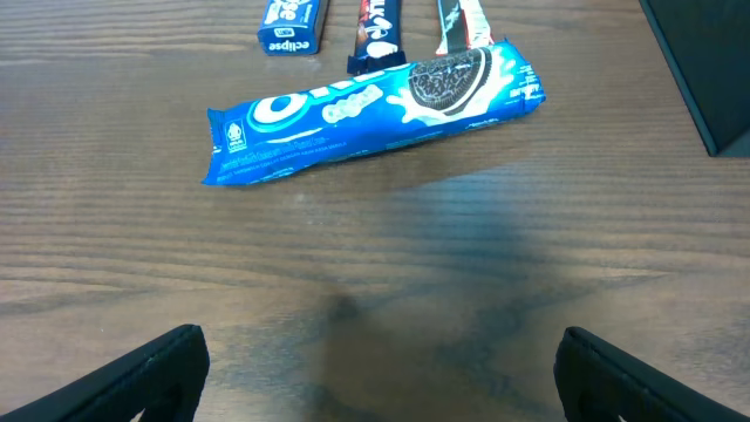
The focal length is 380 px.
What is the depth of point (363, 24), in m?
0.255
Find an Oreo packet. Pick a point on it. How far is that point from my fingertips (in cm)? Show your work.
Where the fingertips would meet: pixel (373, 346), depth ≈ 9.5 cm
Oreo packet: pixel (404, 104), depth ≈ 19.3 cm
Forward = object depth − fingertip depth = 19.3 − 9.5 = 9.8 cm
Right of the fingertips ≈ 1.5 cm
Down from the fingertips ≈ -8.8 cm
Distance = √(forward² + right² + down²) = √(9.8² + 1.5² + (-8.8)²) = 13.3 cm
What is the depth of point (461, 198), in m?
0.207
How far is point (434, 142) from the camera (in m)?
0.226
